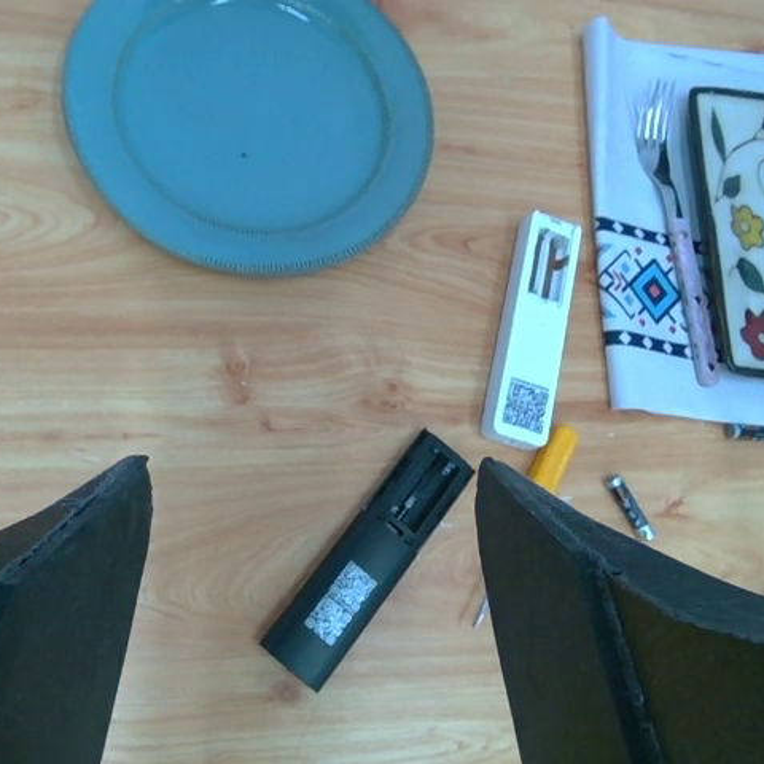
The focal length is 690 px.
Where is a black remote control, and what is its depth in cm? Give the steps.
Pixel: (368, 561)
Edge pixels: (287, 669), (452, 449)
Size in the image = √((452 - 287)² + (669 - 449)²) = 275 px
Real size ≈ 14.8 cm
Distance = focal length × real size / size in the image = 690 × 14.8 / 275 = 37.1 cm
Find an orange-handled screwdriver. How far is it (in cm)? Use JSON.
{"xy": [551, 454], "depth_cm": 40.7}
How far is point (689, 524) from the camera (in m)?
0.429
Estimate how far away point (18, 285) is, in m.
0.375
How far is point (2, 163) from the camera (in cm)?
38.8
